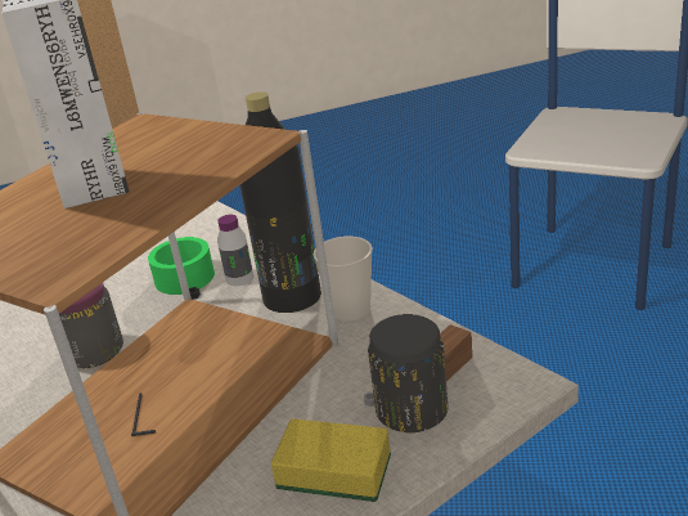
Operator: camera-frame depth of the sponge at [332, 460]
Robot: about 88.4 cm
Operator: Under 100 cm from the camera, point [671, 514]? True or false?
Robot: false
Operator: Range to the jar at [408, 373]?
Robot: about 91.3 cm
